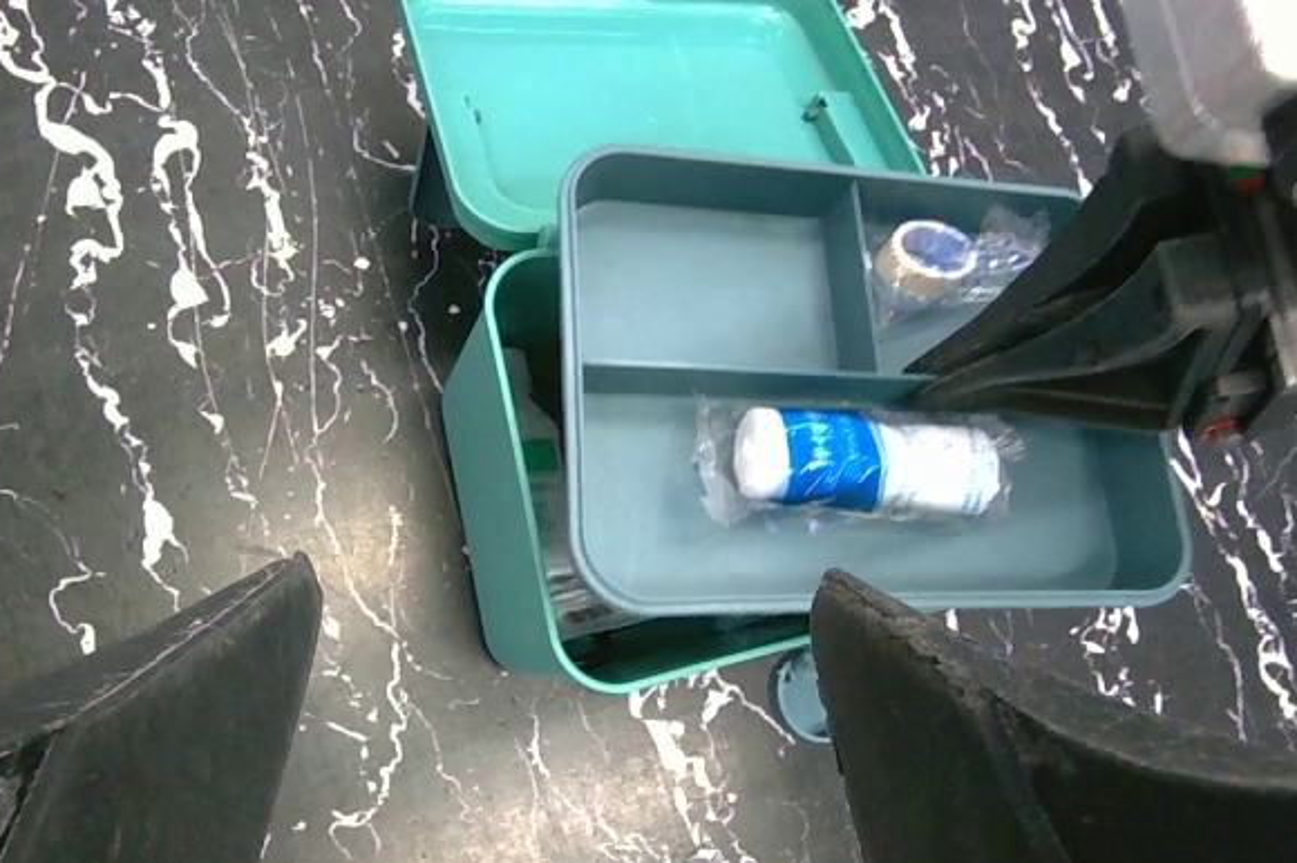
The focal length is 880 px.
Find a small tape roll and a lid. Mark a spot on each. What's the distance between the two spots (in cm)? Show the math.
Small tape roll: at (926, 258), depth ≈ 31.6 cm
Lid: at (557, 52), depth ≈ 39.2 cm
Difference in the image plane ≈ 17.5 cm
Depth difference = 39.2 − 31.6 = 7.6 cm
Distance = √(difference in the image plane² + depth difference²) = √(17.5² + 7.6²) = 19.1 cm
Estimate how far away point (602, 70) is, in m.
0.40
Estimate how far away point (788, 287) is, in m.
0.32
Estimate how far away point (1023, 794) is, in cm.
7.7
